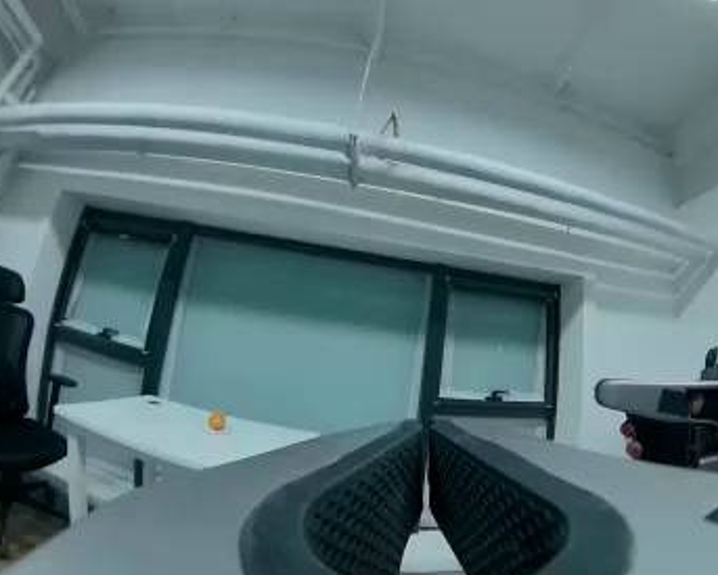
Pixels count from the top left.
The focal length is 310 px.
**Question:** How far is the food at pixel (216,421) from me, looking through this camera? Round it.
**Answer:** 4 feet

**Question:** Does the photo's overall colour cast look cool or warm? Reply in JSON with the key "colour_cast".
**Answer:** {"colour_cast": "cool"}

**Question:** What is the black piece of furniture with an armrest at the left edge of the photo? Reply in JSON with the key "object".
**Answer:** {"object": "office chair"}

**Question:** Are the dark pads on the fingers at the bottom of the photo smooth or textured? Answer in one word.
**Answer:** Textured

